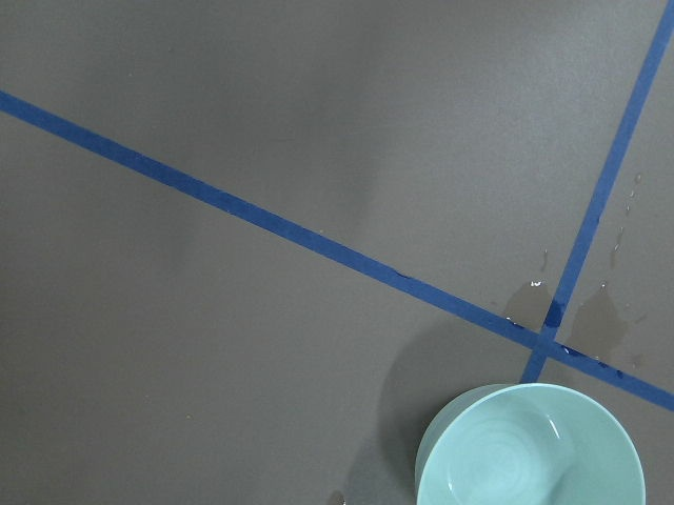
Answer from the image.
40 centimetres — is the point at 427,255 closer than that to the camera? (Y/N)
Y
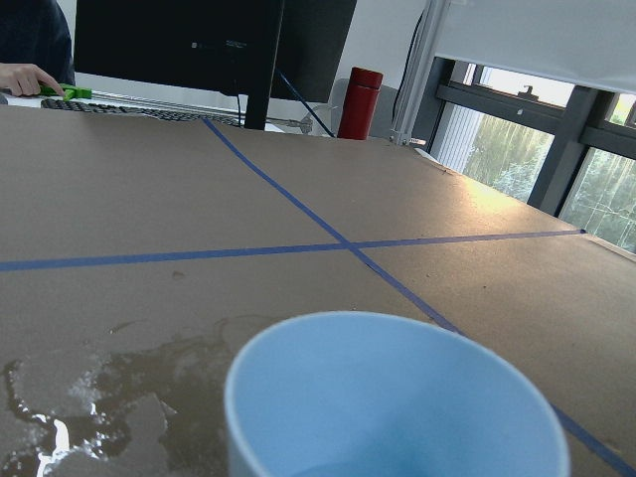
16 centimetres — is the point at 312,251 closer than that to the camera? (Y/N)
N
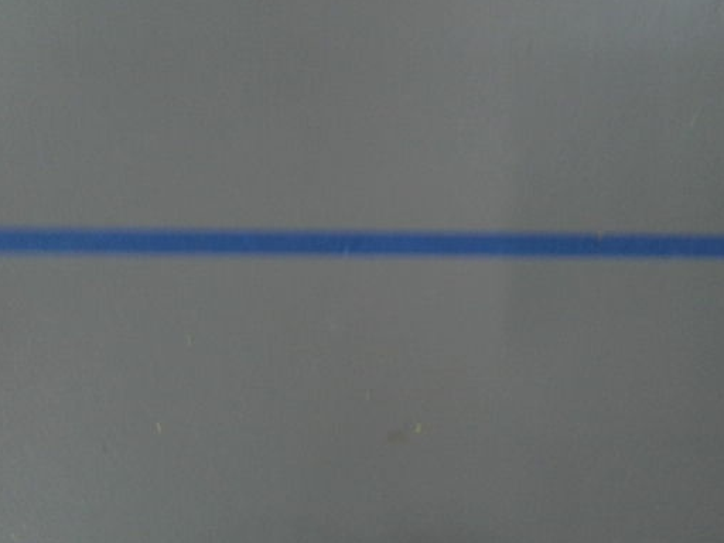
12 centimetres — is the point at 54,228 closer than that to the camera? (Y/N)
N
